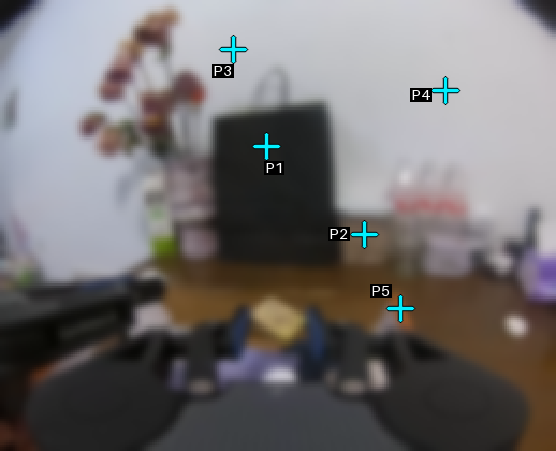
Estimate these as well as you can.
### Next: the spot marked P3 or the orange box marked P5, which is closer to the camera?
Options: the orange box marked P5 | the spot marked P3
the orange box marked P5

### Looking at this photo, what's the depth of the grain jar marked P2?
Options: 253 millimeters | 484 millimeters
484 millimeters

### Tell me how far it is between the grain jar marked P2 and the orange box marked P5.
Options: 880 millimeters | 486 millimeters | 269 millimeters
269 millimeters

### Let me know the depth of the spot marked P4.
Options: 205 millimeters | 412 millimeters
412 millimeters

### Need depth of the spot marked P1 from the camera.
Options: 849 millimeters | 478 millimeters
478 millimeters

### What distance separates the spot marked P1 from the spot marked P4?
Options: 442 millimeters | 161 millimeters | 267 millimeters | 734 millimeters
442 millimeters

